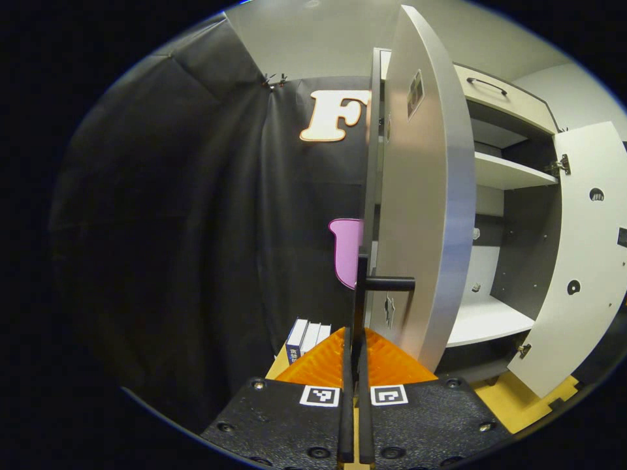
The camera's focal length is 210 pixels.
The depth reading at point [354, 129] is 0.691 metres.
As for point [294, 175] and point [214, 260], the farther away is point [294, 175].
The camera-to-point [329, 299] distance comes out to 0.791 metres.
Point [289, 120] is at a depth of 0.741 metres.
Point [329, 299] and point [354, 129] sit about 0.761 metres from each other.
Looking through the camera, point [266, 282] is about 0.834 metres away.
